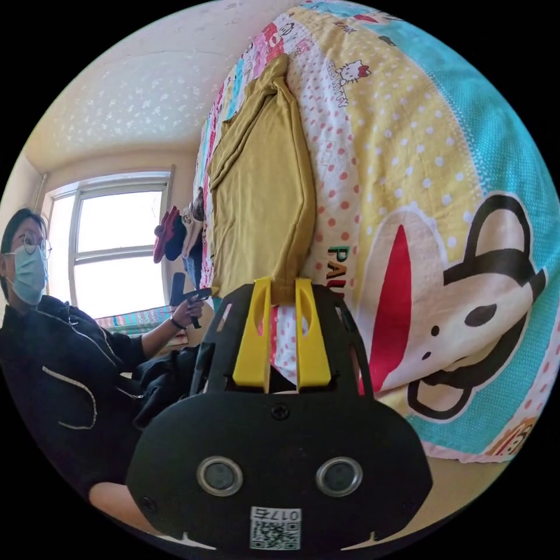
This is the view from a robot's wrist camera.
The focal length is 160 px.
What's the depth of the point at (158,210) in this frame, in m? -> 1.465
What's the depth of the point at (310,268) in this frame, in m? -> 0.177
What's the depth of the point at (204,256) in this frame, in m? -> 0.782
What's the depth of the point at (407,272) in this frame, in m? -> 0.098
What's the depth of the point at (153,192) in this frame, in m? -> 1.380
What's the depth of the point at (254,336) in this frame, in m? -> 0.077
